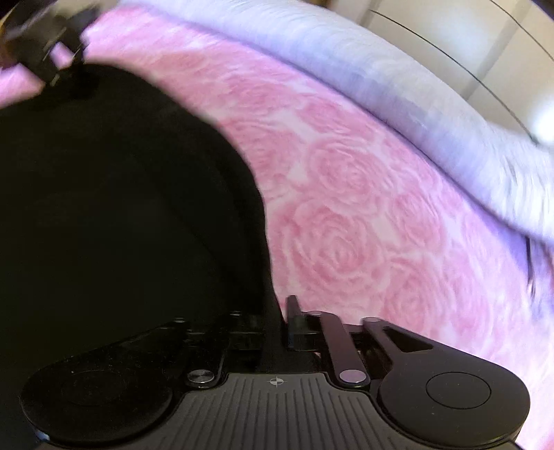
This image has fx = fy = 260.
please estimate depth for the surface at (465,337)
Give it in inches. Tell me briefly. About 11.8 inches.
Which is the more faraway one, the surface at (397,320) or the surface at (354,383)? Tell me briefly. Probably the surface at (397,320).
For this image, determine the depth of the surface at (353,320). Give it in inches. Tell me briefly. Roughly 10.6 inches.
If I'm looking through this camera, how far away is the surface at (297,290)? Give it in inches. Tell me briefly. It's about 10.7 inches away.
I'm checking: the surface at (219,34) further than 36 inches from the camera? Write 1 for yes and 0 for no. 0
How far does the surface at (412,327) lie from the point of view of this shot? Give it in inches. Tell me briefly. I'd estimate 11.3 inches.
Can you measure the surface at (354,383) to the surface at (397,320)? Give it in inches. Tell me briefly. ~10.7 inches
